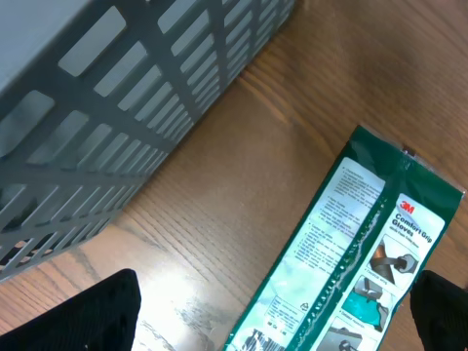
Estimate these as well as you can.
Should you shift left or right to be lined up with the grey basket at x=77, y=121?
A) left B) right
A)
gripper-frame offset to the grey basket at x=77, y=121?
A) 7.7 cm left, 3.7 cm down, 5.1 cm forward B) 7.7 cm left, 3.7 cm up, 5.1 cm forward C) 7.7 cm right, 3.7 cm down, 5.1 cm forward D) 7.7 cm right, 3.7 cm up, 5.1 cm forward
B)
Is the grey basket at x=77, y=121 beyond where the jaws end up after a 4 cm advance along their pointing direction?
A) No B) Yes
B)
